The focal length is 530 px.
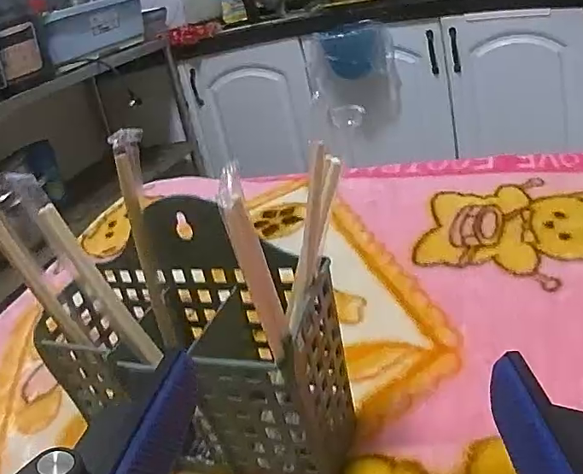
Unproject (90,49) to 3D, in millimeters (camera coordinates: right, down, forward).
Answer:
(-577, -521, 1343)

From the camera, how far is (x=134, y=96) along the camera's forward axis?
5.626ft

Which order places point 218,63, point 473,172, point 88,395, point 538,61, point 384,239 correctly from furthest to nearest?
point 218,63 → point 538,61 → point 473,172 → point 384,239 → point 88,395

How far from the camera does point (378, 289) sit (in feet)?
1.498

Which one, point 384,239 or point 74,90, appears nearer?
point 384,239

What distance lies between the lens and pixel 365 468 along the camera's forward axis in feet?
0.932

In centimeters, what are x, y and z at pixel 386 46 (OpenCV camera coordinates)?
(25.7, -53.2, 137.9)

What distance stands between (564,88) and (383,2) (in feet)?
1.871

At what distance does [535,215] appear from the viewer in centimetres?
50.6

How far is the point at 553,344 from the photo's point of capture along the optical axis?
0.340 metres

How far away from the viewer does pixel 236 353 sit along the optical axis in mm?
307

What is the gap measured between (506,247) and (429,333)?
0.140 metres

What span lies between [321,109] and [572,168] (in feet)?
3.442

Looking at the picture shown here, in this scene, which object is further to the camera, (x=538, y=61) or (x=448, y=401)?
(x=538, y=61)

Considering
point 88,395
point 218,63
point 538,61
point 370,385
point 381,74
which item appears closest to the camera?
point 88,395

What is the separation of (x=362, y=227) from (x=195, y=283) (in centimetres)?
28.3

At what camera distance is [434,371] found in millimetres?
350

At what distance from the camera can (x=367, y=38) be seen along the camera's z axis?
4.268 ft

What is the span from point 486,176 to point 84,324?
19.57 inches

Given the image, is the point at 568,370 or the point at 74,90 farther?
the point at 74,90

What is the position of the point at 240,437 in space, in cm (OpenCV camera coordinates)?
(-3.0, 11.2, 27.8)

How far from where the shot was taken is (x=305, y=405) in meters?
0.245

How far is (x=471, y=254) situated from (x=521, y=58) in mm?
1048
